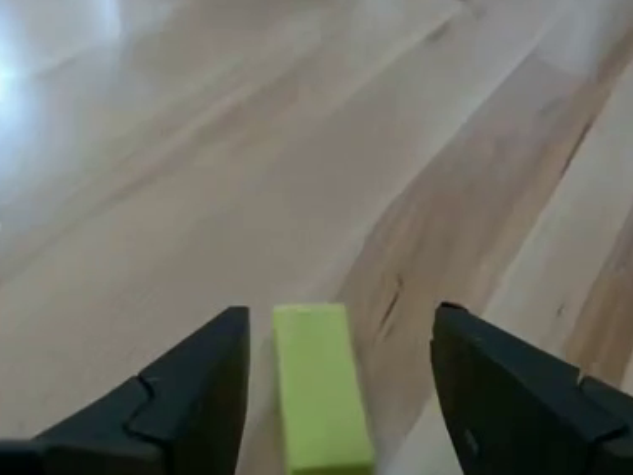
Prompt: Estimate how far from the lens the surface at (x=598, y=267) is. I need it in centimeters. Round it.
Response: about 21 centimetres

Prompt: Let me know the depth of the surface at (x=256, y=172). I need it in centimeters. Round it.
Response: about 20 centimetres

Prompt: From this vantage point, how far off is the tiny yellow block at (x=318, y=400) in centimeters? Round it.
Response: about 14 centimetres

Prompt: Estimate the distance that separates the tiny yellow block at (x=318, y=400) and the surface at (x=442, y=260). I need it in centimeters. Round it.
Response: about 8 centimetres

